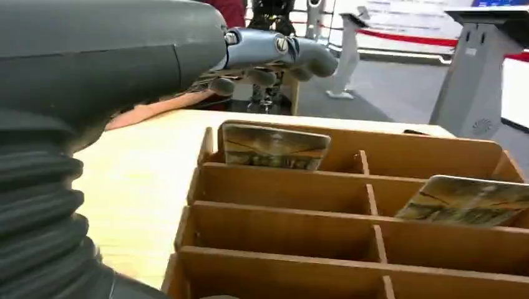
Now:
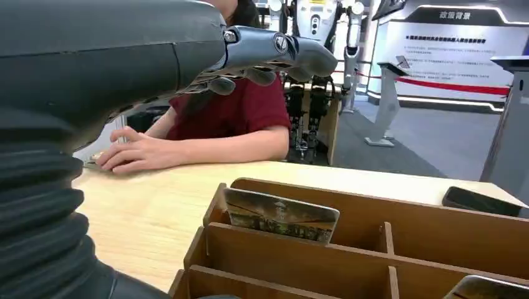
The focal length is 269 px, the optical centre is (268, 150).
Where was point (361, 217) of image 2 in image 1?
[341, 149]
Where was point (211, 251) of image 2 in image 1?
[207, 190]
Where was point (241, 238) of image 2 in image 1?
[237, 173]
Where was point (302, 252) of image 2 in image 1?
[293, 180]
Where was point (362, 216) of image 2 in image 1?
[342, 148]
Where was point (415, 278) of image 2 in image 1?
[386, 192]
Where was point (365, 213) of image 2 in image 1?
[344, 145]
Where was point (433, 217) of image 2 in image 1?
[398, 144]
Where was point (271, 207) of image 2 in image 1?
[266, 141]
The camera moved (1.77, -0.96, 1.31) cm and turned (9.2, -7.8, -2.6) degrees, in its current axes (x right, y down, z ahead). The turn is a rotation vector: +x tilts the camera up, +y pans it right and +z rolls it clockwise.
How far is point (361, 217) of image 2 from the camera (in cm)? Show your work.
In image 1: (341, 149)
Lens distortion: small
With the camera's turn undone = (341, 149) rotated by (-9.2, 7.8, 2.6) degrees = (382, 198)
Shift in x = 382 − 361 = 21 px
Pixels from centre = 382 − 268 = 114 px
Depth = (focal length × move right − pixels from centre × move ahead) ÷ shift = (269 × 1.77 − 114 × 1.31) ÷ 21 = (476.13 − 149.34) ÷ 21 = 326.79 ÷ 21 = 15.6 cm
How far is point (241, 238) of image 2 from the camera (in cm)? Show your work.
In image 1: (237, 173)
Lens distortion: small
With the camera's turn undone = (237, 173) rotated by (-9.2, 7.8, 2.6) degrees = (271, 217)
Shift in x = 271 − 241 = 30 px
Pixels from centre = 271 − 268 = 3 px
Depth = (focal length × move right − pixels from centre × move ahead) ÷ shift = (269 × 1.77 − 3 × 1.31) ÷ 30 = (476.13 − 3.93) ÷ 30 = 472.2 ÷ 30 = 15.7 cm
